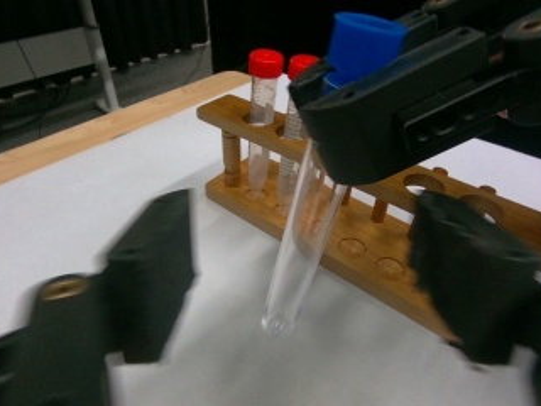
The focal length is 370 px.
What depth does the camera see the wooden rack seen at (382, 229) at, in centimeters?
Roughly 27.7 cm.
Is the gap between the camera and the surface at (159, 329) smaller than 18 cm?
Yep.
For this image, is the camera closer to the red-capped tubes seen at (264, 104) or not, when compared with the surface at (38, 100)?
Yep.
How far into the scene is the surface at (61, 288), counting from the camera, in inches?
Roughly 2.6 in.
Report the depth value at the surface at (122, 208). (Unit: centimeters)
Roughly 31.1 cm.
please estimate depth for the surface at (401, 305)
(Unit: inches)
Roughly 9.2 in.
